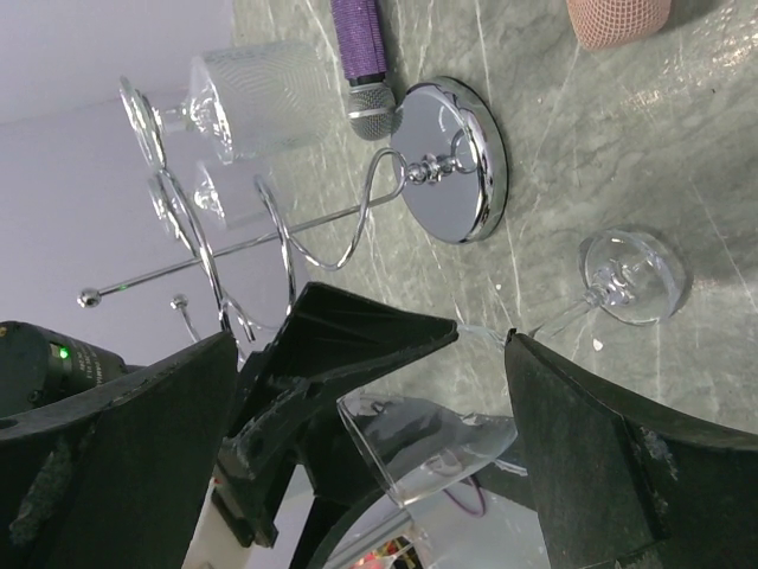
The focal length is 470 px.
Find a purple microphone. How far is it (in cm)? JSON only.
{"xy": [357, 23], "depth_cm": 41.5}
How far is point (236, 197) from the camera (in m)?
0.398
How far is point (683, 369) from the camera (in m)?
0.292
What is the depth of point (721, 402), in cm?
27.9
